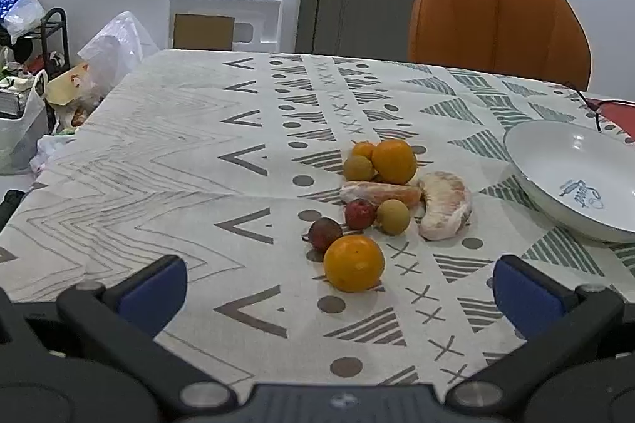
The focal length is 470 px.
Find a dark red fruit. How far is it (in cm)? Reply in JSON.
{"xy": [325, 234], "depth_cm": 32.5}
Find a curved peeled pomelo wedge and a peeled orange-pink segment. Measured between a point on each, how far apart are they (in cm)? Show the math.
Curved peeled pomelo wedge: pixel (446, 206), depth ≈ 37.9 cm
Peeled orange-pink segment: pixel (382, 194), depth ≈ 37.8 cm
Difference in the image plane ≈ 5.5 cm
Depth difference = 37.9 - 37.8 = 0.1 cm
Total distance = sqrt(difference in the image plane^2 + depth difference^2) = sqrt(5.5^2 + 0.1^2) = 5.5 cm
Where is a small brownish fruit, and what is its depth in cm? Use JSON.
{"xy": [358, 167], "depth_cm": 41.0}
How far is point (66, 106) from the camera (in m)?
1.605
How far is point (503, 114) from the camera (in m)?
0.590
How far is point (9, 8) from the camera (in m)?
1.441
